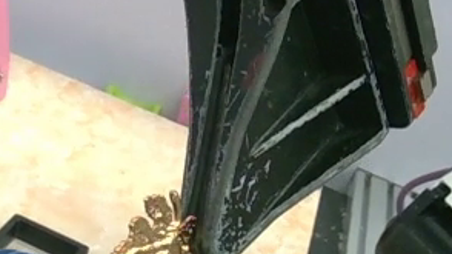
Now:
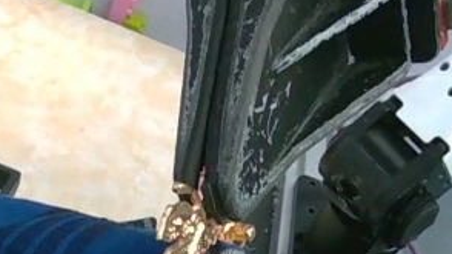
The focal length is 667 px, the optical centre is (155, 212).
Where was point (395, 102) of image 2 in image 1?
[444, 189]
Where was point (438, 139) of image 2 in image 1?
out of view
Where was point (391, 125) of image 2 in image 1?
[442, 211]
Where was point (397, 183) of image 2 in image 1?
out of view
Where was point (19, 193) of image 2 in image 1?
out of view
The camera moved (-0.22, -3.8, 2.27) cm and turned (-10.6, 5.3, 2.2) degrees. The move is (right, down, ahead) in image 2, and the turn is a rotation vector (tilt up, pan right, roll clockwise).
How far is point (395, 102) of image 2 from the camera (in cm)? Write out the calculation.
In image 1: (444, 189)
Lens distortion: small
Corrected for the turn = (444, 189) rotated by (10.6, -5.3, -2.2) degrees = (376, 56)
Disparity in y = 56 - 102 = -46 px
Pixels from centre = 56 - 212 = -156 px
Depth = (focal length · move down - pixels from centre · move ahead) / disparity = (667 · (-3.8) - (-156) · 2.27) / (-46) = (-2534.6 - (-354.12)) / (-46) = -2180.48 / (-46) = 47.4 cm
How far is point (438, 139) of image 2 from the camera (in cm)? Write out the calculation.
In image 1: out of view, so can't triangulate
Depth ≈ 45.2 cm
